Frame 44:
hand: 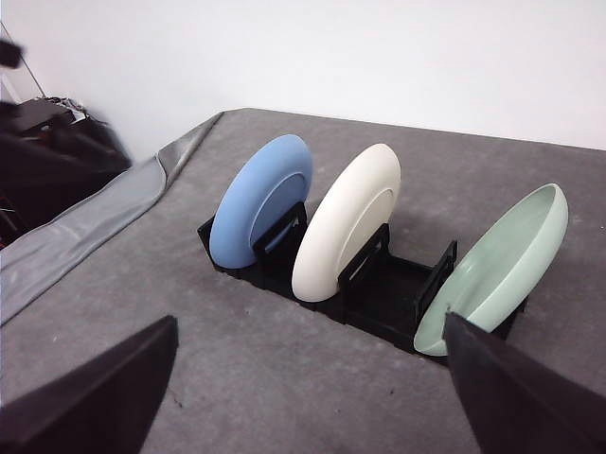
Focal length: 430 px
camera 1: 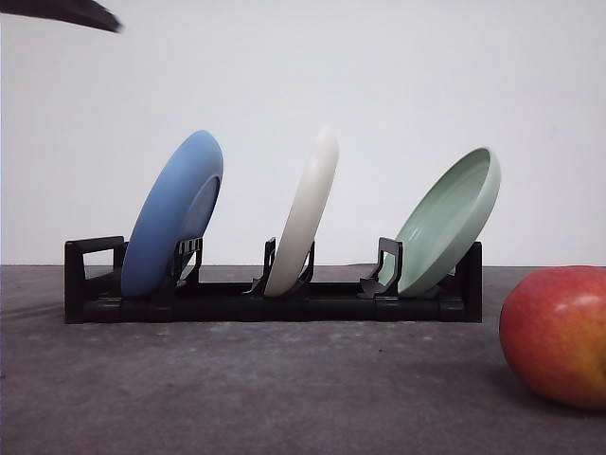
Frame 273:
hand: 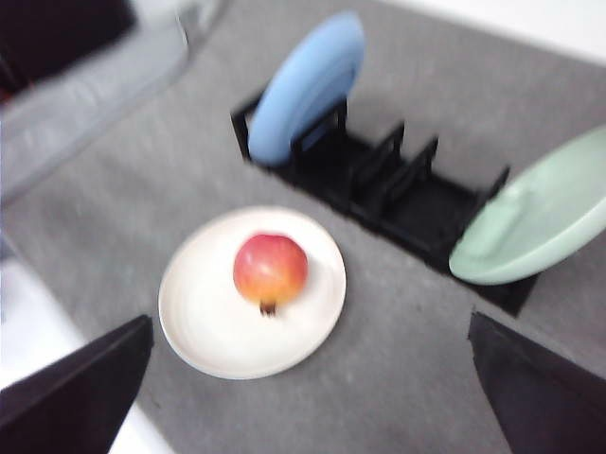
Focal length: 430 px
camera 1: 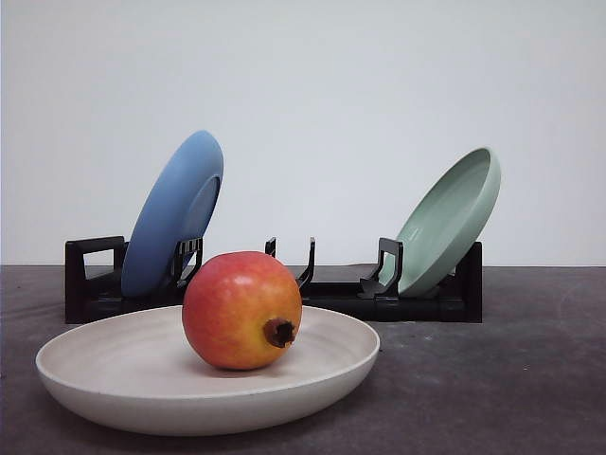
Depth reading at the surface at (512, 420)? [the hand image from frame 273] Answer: The surface at (512, 420) lies at roughly 9.4 cm from the camera.
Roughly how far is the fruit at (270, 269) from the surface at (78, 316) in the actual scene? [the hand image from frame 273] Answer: Measured point to point, the fruit at (270, 269) and the surface at (78, 316) are 24.0 cm apart.
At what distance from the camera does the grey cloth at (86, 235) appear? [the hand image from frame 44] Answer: Looking through the camera, the grey cloth at (86, 235) is about 78.9 cm away.
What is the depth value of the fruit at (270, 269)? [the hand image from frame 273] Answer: The fruit at (270, 269) sits 42.4 cm from the camera.
